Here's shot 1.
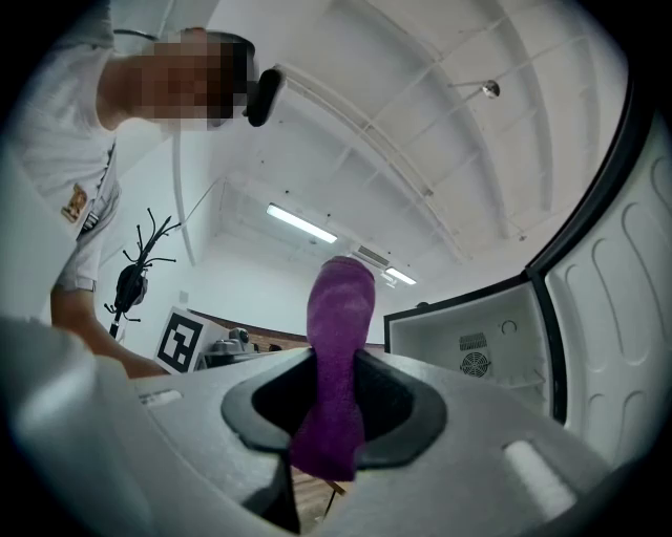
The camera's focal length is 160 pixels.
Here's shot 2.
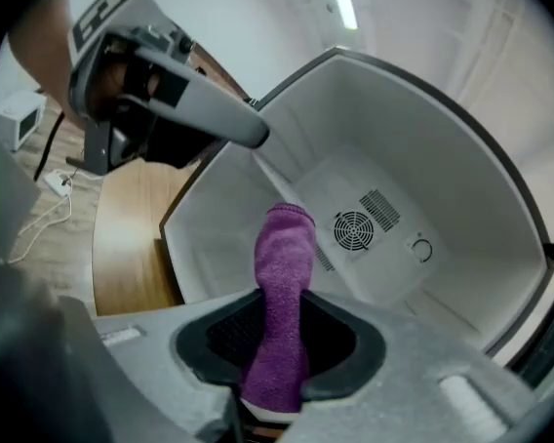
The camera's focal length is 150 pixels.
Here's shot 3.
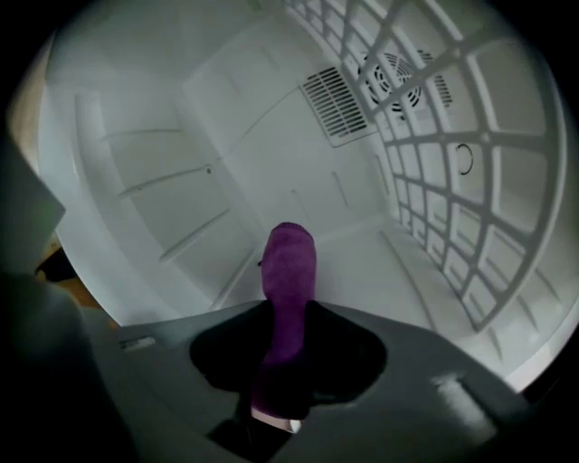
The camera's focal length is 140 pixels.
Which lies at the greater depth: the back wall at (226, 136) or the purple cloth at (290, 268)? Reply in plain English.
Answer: The back wall is more distant.
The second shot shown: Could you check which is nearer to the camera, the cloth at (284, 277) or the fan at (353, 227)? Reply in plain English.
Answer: It looks like the cloth is nearer.
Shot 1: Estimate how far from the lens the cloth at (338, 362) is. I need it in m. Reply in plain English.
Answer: It's roughly 0.09 meters from the lens.
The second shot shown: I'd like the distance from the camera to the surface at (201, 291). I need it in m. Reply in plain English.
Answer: It's about 0.22 meters away.
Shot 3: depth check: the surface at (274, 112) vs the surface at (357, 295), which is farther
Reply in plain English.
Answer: The surface at (274, 112), I'd say.
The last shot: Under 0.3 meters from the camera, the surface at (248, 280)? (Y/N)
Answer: Y.
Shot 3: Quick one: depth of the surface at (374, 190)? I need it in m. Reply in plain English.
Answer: Estimated at 0.16 meters.
